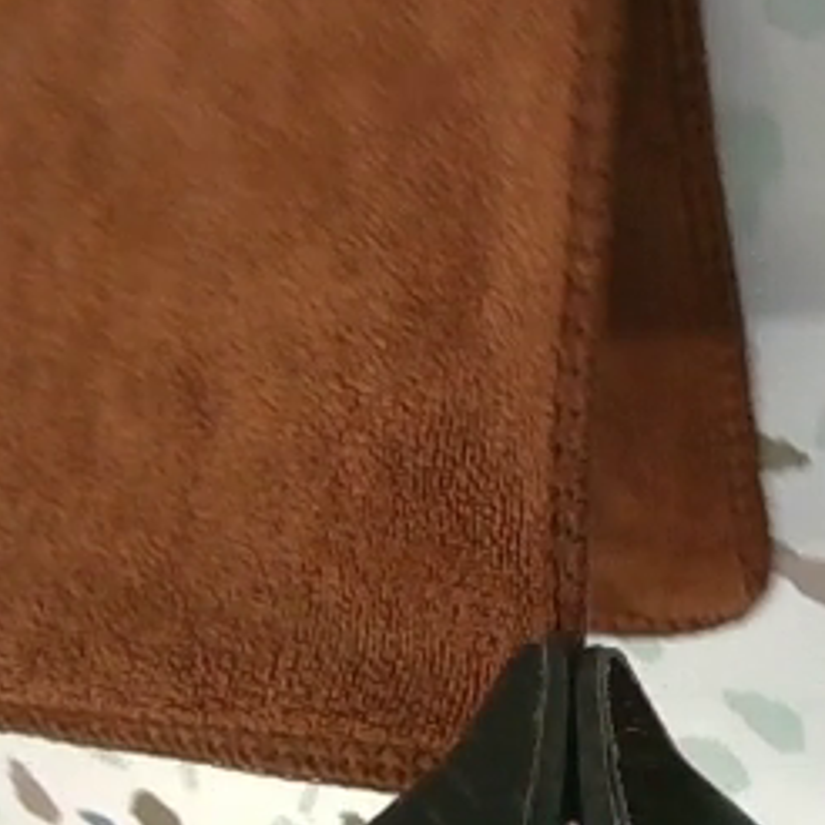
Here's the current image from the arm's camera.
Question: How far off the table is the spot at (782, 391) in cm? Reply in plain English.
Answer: Relative to the table, the height of the spot at (782, 391) is 0.0 cm.

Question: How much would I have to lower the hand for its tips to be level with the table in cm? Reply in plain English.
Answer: To bring its tips level with the table, the hand must descend 8.3 cm.

